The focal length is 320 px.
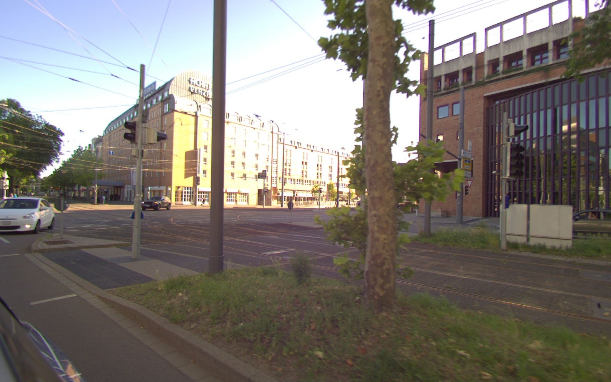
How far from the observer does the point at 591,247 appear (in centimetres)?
985

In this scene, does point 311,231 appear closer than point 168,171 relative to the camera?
Yes

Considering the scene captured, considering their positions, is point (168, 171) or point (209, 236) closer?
point (209, 236)

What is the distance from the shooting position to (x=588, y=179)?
91.6ft

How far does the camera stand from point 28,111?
61.8 m

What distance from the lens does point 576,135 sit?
25.5 metres

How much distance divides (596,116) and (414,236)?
22705 millimetres

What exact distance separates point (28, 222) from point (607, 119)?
1424 inches

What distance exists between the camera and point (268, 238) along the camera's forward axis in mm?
12396

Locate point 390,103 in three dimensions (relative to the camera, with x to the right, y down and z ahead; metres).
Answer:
(0.91, -0.84, 3.19)

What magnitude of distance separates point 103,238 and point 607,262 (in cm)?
1564

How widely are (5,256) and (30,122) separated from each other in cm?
7214

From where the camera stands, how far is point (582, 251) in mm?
9734

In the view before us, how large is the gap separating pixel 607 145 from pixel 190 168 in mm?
65383

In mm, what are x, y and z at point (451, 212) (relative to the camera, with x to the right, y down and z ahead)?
(17265, 2555, 36286)

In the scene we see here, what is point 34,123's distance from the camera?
66641 mm

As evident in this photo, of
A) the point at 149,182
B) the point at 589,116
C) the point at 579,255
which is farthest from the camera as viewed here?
the point at 149,182

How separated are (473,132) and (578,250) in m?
28.1

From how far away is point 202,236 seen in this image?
1255cm

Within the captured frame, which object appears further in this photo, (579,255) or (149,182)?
(149,182)

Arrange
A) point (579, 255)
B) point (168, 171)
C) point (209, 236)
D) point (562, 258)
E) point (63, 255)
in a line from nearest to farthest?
1. point (63, 255)
2. point (562, 258)
3. point (579, 255)
4. point (209, 236)
5. point (168, 171)

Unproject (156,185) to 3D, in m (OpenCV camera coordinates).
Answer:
(-32.99, -0.92, 72.43)

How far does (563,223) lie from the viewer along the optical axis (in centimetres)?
1044
